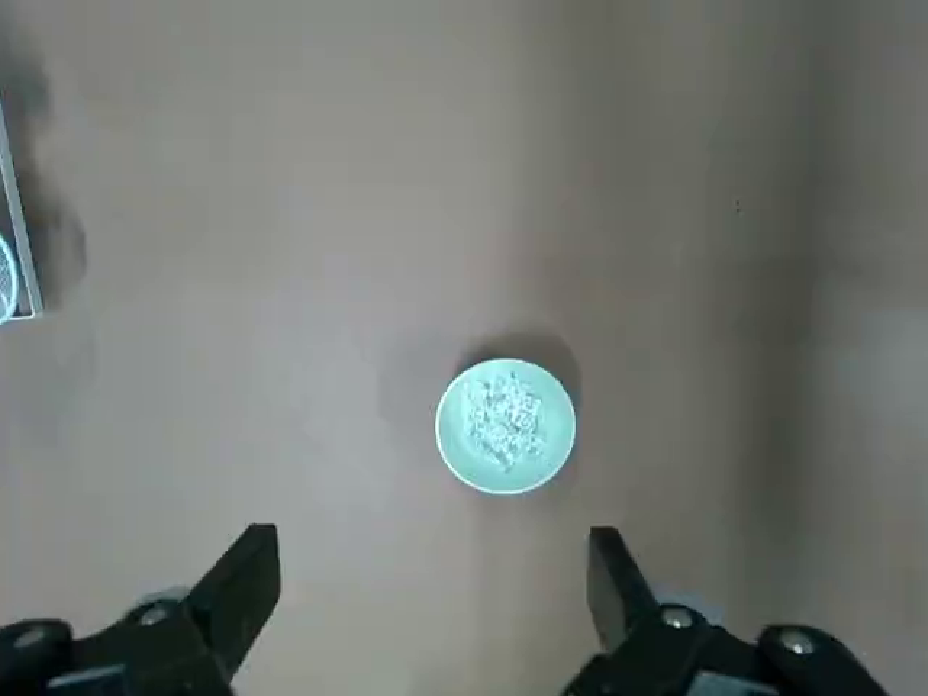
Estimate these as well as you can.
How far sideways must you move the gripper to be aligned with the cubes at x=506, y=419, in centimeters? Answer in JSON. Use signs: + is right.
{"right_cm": 4.2}

